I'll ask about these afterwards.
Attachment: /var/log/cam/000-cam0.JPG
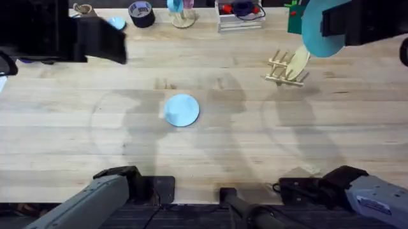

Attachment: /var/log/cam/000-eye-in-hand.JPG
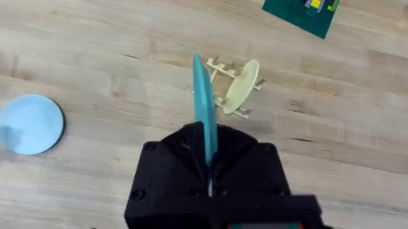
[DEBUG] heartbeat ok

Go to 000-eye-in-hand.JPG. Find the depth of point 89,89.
46.7 centimeters
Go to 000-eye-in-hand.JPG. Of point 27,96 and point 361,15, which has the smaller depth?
Point 27,96
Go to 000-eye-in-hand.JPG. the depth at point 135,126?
47.0 centimeters
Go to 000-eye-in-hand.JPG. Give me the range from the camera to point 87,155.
45.5 centimeters
